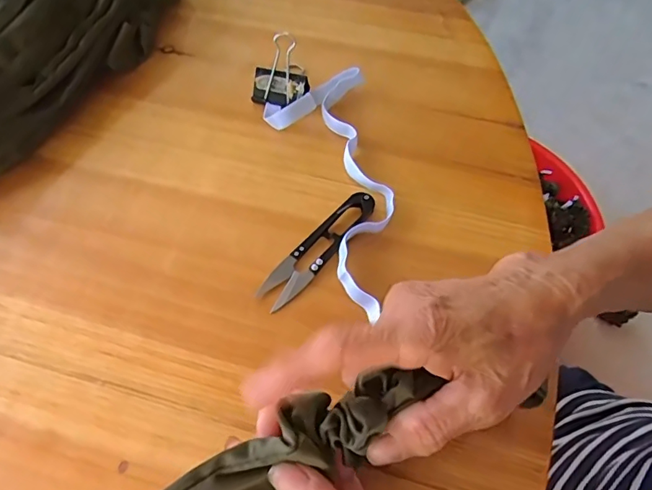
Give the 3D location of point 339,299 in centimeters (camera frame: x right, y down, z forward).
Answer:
(0.9, 3.5, 31.2)

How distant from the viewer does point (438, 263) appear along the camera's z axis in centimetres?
32.8

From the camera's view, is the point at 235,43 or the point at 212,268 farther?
the point at 235,43

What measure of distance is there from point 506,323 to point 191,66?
341 millimetres

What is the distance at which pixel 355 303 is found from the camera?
310 mm

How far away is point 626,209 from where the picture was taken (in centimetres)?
141.1

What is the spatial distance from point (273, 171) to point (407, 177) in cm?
9.8

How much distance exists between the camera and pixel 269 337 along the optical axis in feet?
0.976

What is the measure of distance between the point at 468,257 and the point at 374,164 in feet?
0.318

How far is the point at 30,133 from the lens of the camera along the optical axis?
0.354m

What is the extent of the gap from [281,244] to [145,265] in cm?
9.0

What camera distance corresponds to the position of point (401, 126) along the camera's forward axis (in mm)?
391

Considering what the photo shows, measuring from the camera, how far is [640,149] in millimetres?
1403

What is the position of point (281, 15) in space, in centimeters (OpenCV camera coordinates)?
(-4.2, -21.3, 46.3)

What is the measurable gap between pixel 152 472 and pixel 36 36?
12.69 inches

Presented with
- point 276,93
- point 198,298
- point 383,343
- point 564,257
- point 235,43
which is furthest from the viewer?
point 235,43

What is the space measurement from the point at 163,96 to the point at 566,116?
1318mm

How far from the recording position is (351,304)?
31.0 centimetres

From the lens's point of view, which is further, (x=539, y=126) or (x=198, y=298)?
(x=539, y=126)

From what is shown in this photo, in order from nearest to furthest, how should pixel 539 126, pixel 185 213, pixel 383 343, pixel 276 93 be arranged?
1. pixel 383 343
2. pixel 185 213
3. pixel 276 93
4. pixel 539 126

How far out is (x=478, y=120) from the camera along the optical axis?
39.3cm

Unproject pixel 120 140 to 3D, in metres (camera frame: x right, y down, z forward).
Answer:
(-0.159, -0.080, 0.379)
